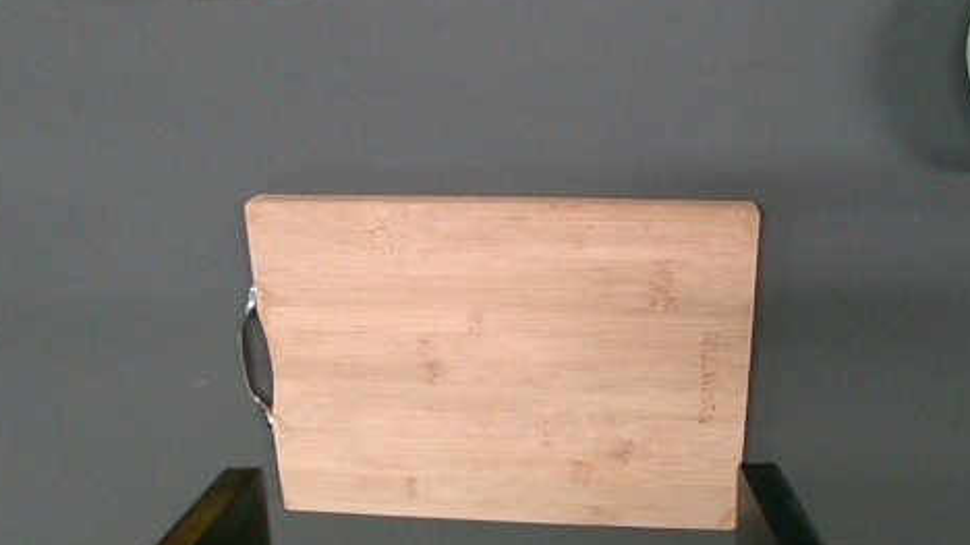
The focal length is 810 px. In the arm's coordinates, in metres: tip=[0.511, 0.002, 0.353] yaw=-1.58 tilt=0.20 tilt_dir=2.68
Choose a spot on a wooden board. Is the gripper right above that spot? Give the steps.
Wooden board: pixel (502, 357)
Where the gripper would land: (588, 162)
Error right in the image ≈ -0.058 m
Error up in the image ≈ -0.131 m
Image right, in the arm's axes = (cos(yaw), sin(yaw)) = (cos(-1.58), sin(-1.58)) = (-0.009, -1.000)
Image up, in the arm's axes = (-sin(yaw), cos(yaw)) = (1.000, -0.009)
Move = error right · image right + error up · image up = -0.058 · (-0.009, -1.000) + (-0.131) · (1.000, -0.009) = (-0.130, 0.059) m
Goal = tip + move = (0.511, 0.002) + (-0.130, 0.059) = (0.381, 0.061) m
Distance to move = √((-0.130)² + 0.059²) = 0.143 m
Lined up (within 0.02 m)? 0.143 ≥ 0.02, so no
